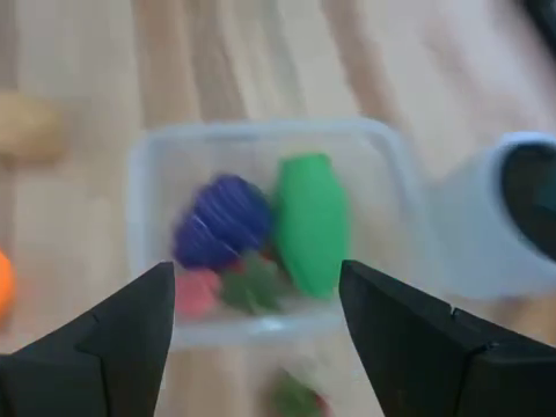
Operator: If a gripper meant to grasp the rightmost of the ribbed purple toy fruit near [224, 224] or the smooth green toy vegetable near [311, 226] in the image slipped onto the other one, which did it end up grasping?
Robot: the ribbed purple toy fruit
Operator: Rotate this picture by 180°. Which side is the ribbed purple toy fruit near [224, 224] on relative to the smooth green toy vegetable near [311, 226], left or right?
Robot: right
